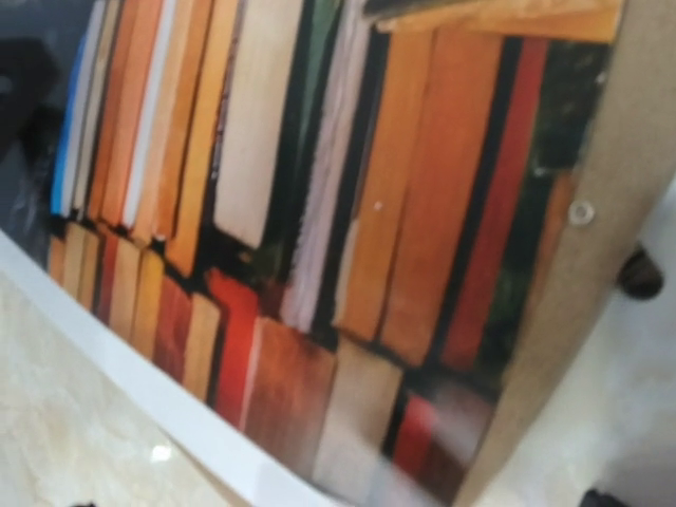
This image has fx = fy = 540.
Distance of the book spines at <317, 211> from the lens? Roughly is fine.

123 mm

How far off is the spot at pixel <362, 365> from whoever took this picture? Roughly is fine.

118 mm

For the spot at pixel <344, 44> and the spot at pixel <532, 276>, which is farther from the camera?

the spot at pixel <344, 44>

whats closer to the camera the spot at pixel <186, 193> or the spot at pixel <445, 298>

the spot at pixel <445, 298>

